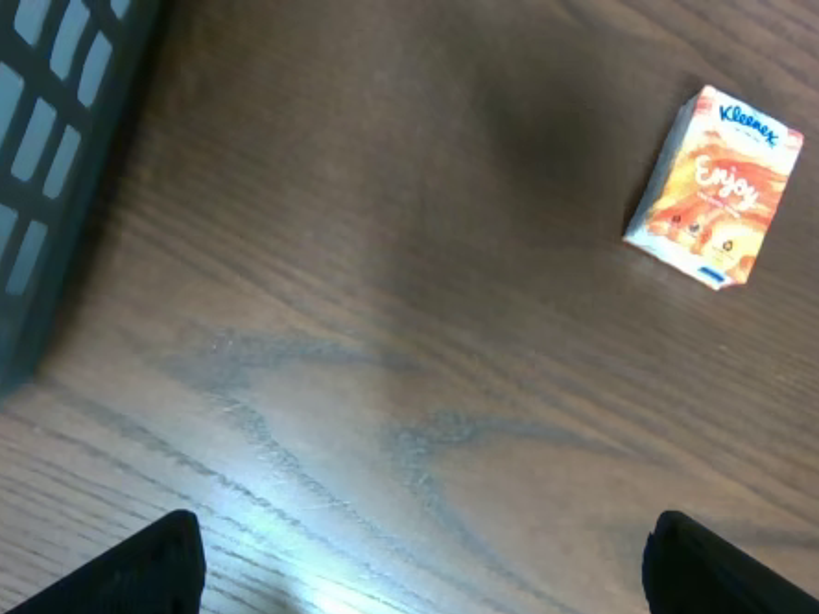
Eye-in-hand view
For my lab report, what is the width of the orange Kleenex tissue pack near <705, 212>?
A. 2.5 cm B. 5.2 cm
B.

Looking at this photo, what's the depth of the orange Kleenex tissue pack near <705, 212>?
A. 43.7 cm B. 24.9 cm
B.

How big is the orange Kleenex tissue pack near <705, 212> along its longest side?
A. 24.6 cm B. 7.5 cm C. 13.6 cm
B.

